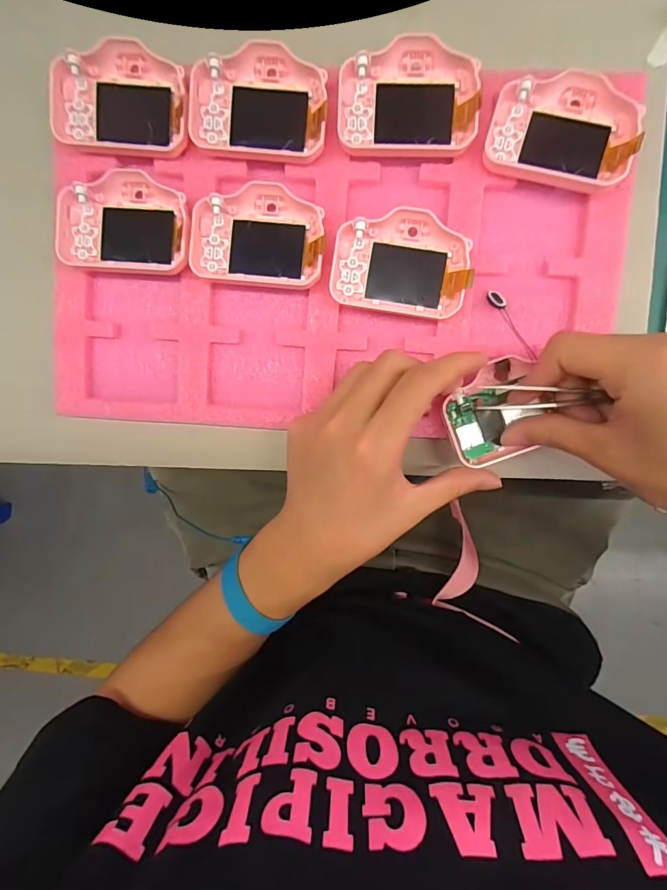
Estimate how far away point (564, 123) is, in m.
0.245
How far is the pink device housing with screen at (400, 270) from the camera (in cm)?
26.9
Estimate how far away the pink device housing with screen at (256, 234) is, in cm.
27.3
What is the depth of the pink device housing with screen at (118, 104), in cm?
26.7
